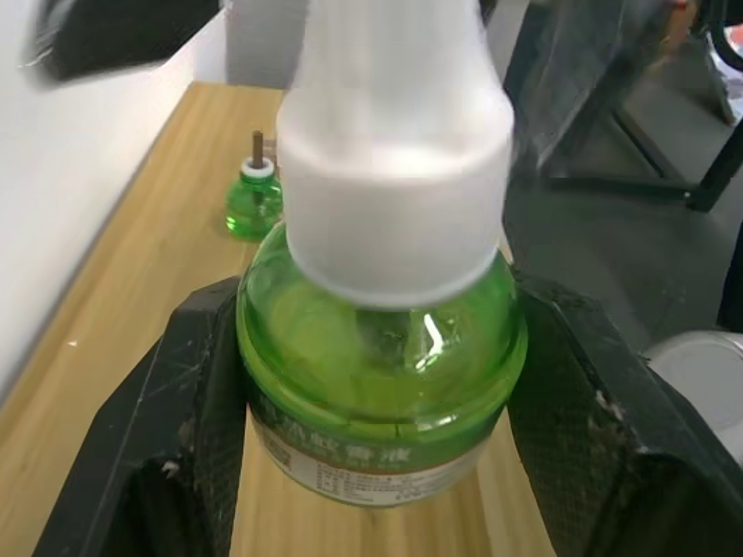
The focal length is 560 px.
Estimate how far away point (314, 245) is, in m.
0.06
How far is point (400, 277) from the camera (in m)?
0.06
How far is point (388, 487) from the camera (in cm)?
7.3
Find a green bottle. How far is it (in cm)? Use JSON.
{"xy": [381, 332], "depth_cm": 6.6}
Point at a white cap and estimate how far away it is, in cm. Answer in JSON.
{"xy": [398, 119], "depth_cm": 5.5}
